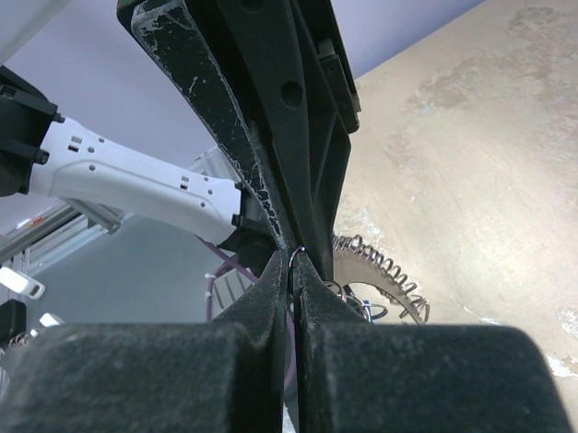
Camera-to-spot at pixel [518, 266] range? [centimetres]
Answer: The depth is 42.4 cm.
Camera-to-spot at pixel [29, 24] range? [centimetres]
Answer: The depth is 20.8 cm.
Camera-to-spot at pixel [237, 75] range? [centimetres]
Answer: The depth is 13.2 cm.
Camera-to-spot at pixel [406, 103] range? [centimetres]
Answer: The depth is 61.8 cm.
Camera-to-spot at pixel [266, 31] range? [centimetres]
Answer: The depth is 11.9 cm.
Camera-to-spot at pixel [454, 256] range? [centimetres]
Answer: The depth is 45.8 cm.
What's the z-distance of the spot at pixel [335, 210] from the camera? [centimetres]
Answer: Estimated at 17.3 cm.
